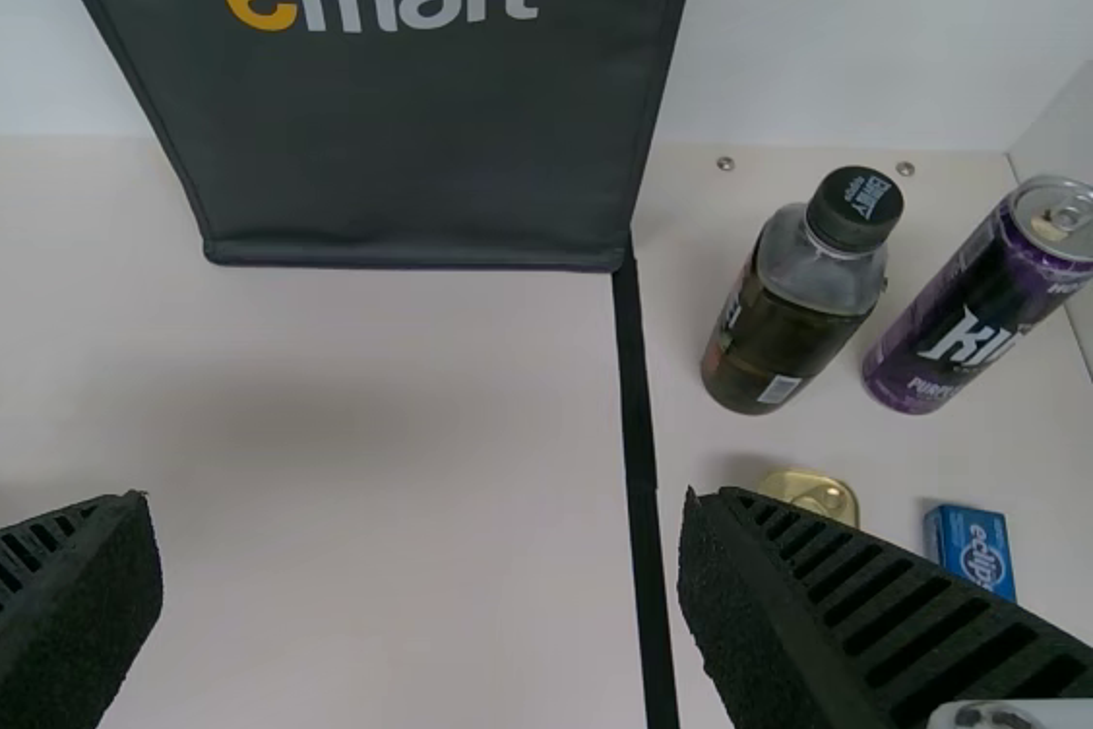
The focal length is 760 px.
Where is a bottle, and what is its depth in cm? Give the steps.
Location: (811, 280)
Edge pixels: (746, 262), (863, 319)
Span in the image = √((863 − 746)² + (319 − 262)²) = 130 px
True span ≈ 6.7 cm
Distance = focal length × true span / span in the image = 760 × 6.7 / 130 = 39.2 cm
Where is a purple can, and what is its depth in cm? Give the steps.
Location: (1022, 264)
Edge pixels: (953, 257), (1022, 337)
Span in the image = √((1022 − 953)² + (337 − 257)²) = 106 px
True span ≈ 5.5 cm
Distance = focal length × true span / span in the image = 760 × 5.5 / 106 = 39.4 cm
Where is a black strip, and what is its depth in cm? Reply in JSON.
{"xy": [630, 336], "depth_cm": 52.3}
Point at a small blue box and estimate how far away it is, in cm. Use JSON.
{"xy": [966, 539], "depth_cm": 43.2}
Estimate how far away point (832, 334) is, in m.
0.406
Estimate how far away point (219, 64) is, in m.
0.407
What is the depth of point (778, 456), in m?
0.486
